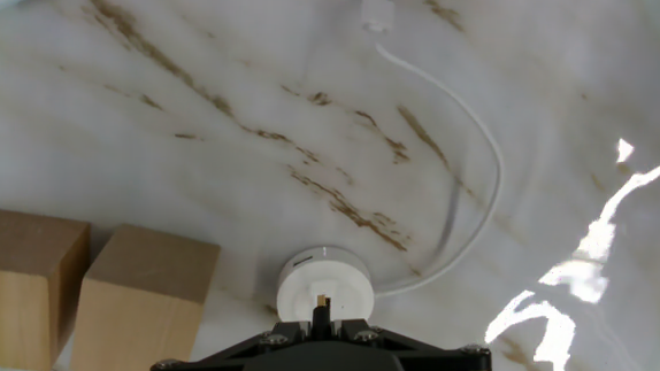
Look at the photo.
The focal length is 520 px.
Which sits further from the lens, the docking station located at column 322, row 283 or the loose white plug located at column 380, row 5? -> the docking station
Please report the distance between the lens and the point at column 376, row 234. -> around 31.8 cm
What depth would a depth sensor at the camera report for the point at column 647, row 233? -> around 33.0 cm
